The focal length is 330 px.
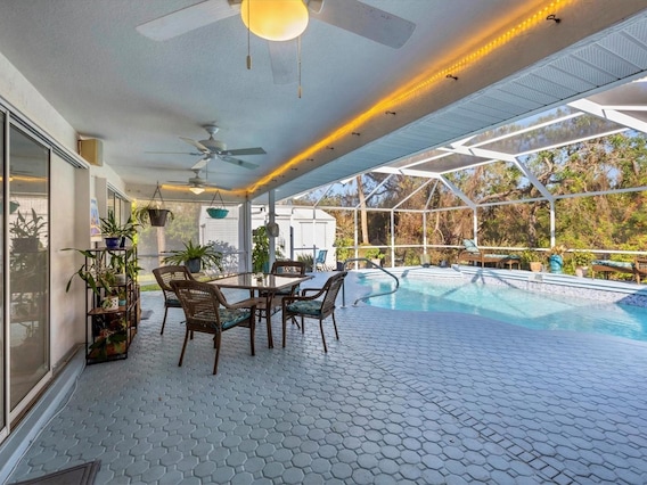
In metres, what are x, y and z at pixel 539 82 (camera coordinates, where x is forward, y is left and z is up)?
(2.30, -1.53, 1.13)

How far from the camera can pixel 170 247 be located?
935 centimetres

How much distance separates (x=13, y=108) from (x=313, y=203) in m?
9.91

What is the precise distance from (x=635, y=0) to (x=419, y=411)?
2.66 meters

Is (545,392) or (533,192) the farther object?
(533,192)

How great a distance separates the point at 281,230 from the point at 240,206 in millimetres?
2370

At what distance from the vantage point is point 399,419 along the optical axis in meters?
2.29

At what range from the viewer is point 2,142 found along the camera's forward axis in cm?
216

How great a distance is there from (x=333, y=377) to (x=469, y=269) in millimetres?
8285

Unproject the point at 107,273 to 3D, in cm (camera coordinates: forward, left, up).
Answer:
(354, 230, -33)

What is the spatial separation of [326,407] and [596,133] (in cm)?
670

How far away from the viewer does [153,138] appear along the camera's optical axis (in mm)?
4401

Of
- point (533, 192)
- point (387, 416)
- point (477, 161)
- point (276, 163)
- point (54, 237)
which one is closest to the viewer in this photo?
point (387, 416)

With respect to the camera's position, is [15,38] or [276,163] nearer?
[15,38]

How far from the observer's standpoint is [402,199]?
12.0 m

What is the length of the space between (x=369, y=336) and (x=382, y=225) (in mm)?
9049

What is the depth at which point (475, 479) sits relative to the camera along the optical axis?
1.73 m

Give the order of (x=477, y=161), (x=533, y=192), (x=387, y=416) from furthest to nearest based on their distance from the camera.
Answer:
1. (x=533, y=192)
2. (x=477, y=161)
3. (x=387, y=416)

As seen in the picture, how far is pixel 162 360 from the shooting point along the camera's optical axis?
3.51 meters

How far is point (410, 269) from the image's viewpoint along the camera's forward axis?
36.6 ft

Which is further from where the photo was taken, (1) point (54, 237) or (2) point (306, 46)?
(1) point (54, 237)

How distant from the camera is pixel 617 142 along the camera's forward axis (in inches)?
315

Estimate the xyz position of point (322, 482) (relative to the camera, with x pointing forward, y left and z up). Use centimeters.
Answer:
(173, 0, -126)
